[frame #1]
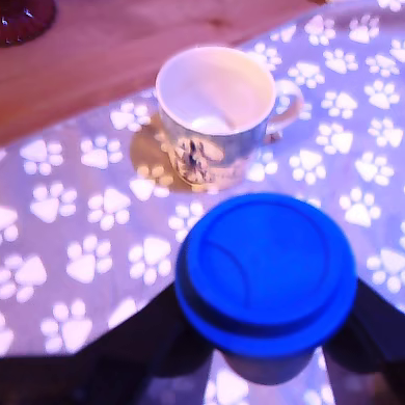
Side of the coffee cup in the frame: right.
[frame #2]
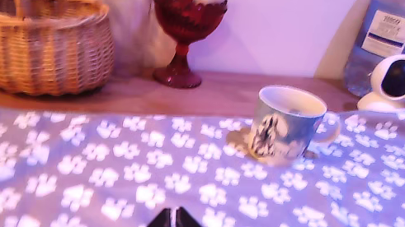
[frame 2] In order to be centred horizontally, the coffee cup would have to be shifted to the left.
